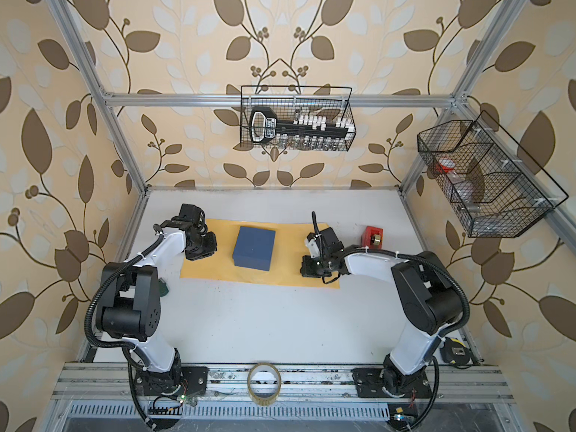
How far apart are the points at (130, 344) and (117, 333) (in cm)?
6.0
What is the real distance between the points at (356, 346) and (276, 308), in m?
0.26
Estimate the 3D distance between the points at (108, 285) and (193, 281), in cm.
52.6
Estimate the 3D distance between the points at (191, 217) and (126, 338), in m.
0.34
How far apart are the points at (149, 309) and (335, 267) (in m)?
0.47
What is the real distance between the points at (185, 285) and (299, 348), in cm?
42.1
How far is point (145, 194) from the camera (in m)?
1.24
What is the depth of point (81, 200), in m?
0.85
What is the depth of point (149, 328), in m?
0.49
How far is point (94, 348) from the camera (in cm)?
82.9
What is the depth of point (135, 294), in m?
0.47
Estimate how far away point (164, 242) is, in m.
0.60
